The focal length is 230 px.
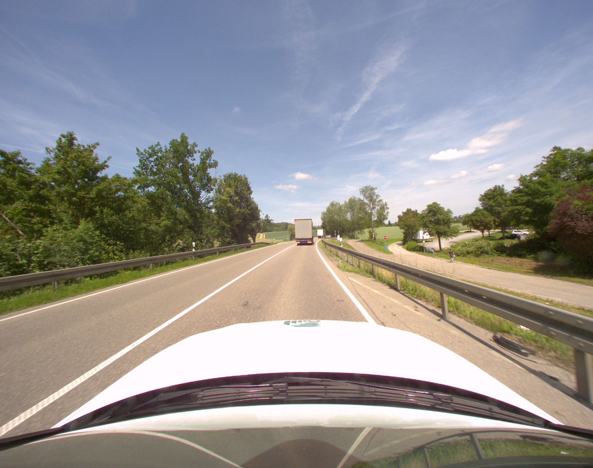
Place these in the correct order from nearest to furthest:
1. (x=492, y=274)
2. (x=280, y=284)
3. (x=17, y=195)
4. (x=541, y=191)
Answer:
(x=280, y=284) < (x=17, y=195) < (x=492, y=274) < (x=541, y=191)

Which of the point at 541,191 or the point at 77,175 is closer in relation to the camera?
the point at 77,175

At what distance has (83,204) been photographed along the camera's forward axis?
39.7 feet

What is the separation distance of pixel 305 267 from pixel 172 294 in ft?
19.2

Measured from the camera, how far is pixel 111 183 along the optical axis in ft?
40.3

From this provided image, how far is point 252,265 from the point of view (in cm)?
1202

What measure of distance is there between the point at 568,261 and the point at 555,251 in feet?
18.9

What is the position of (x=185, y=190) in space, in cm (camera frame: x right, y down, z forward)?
(-1031, -398, 2128)

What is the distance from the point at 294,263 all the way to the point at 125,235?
9856 millimetres

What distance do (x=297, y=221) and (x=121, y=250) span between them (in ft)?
76.9

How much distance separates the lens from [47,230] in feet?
33.8

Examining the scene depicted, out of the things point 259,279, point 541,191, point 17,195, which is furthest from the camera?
point 541,191

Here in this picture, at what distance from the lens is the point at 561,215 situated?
60.7 ft

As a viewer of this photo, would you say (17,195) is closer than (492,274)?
Yes

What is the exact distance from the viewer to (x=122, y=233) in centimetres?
1294

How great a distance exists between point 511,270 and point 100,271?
31294mm

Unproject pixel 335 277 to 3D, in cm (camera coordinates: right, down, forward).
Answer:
(141, 153, 814)

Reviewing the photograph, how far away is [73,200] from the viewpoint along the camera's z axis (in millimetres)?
10856

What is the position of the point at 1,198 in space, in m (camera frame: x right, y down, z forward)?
(-14.81, -1.77, 11.57)

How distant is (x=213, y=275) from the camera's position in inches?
360

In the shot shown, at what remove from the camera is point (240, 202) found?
31.5 m

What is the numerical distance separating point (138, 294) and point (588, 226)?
2834 centimetres

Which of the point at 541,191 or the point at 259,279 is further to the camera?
the point at 541,191
